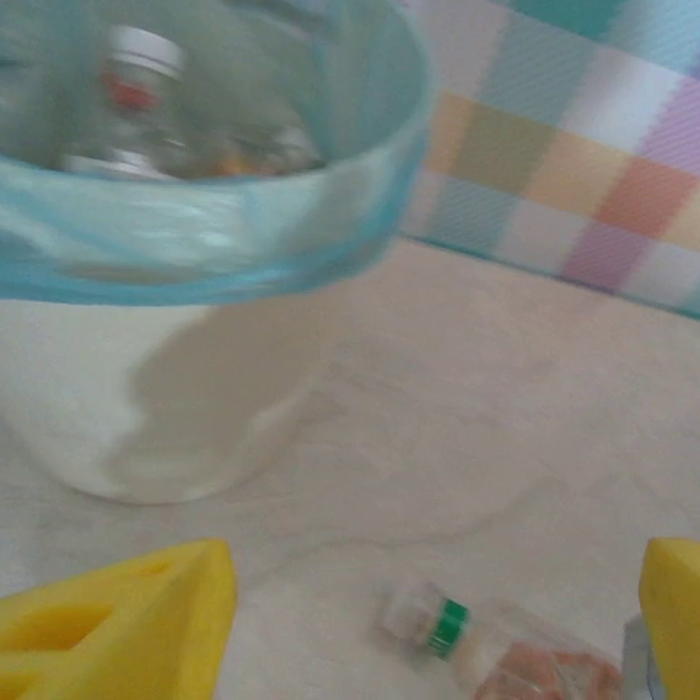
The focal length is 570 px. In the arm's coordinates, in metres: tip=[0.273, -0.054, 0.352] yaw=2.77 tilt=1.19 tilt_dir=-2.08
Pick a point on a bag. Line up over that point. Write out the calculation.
Bag: pixel (60, 236)
Going straight down, the gripper lands: below the image
Error right in the image ~ -0.105 m
Error up in the image ~ 0.109 m
Image right, in the arm's axes = (cos(yaw), sin(yaw)) = (cos(2.77), sin(2.77)) = (-0.932, 0.363)
Image up, in the arm's axes = (-sin(yaw), cos(yaw)) = (-0.363, -0.932)
Move = error right * image right + error up * image up = -0.105 * (-0.932, 0.363) + 0.109 * (-0.363, -0.932) = (0.058, -0.140) m
Goal = tip + move = (0.273, -0.054) + (0.058, -0.140) = (0.331, -0.194) m
Distance to move = sqrt(0.058**2 + (-0.140)**2) = 0.152 m
Lined up before moving (within 0.02 m)? 0.152 >= 0.02, so no
